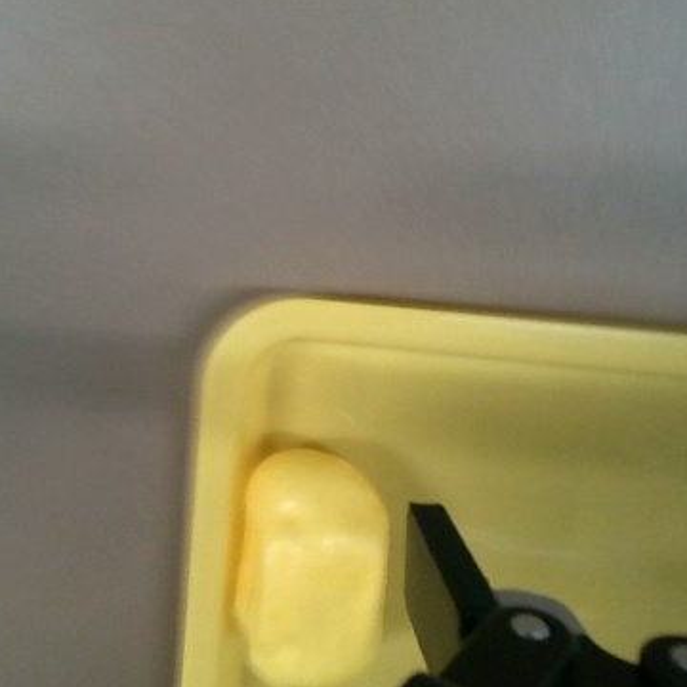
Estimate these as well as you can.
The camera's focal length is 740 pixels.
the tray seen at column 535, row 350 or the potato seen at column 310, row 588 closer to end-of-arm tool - The potato
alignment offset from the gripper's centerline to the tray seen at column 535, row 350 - 124 mm right, 22 mm up
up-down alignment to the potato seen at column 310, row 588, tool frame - 60 mm down
